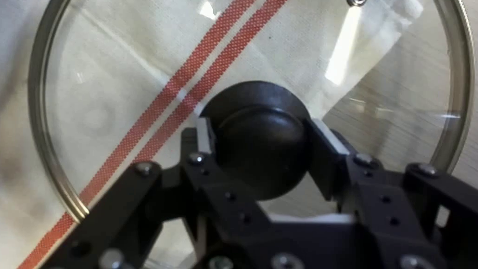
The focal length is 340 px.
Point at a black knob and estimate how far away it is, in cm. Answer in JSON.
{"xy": [258, 153], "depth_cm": 14.9}
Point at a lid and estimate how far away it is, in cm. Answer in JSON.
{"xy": [267, 60], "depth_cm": 21.4}
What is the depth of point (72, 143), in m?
0.234
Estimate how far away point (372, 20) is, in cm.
20.5
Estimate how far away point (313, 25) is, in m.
0.207
